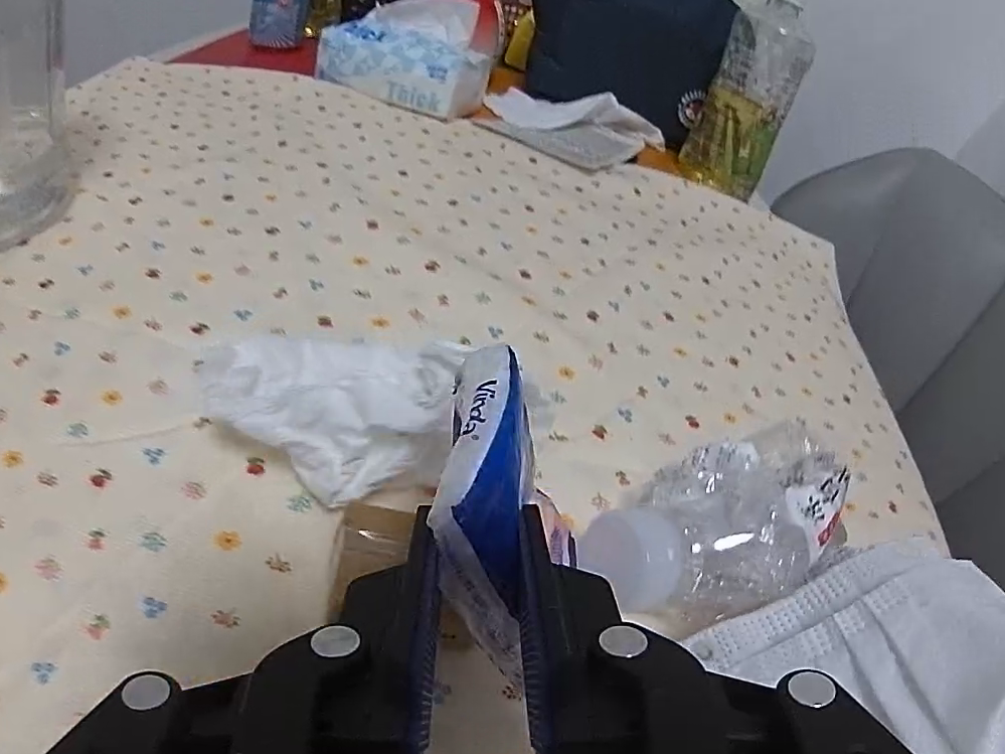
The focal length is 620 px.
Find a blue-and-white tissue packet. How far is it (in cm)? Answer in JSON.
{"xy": [485, 449], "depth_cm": 11.3}
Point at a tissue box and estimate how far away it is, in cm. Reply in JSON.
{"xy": [402, 61], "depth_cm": 47.4}
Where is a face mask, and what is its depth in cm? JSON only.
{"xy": [875, 650], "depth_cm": 12.1}
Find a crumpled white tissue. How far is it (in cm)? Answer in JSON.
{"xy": [332, 409], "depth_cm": 20.0}
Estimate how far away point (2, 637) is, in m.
0.131
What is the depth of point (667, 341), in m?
0.332
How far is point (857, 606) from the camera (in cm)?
13.5
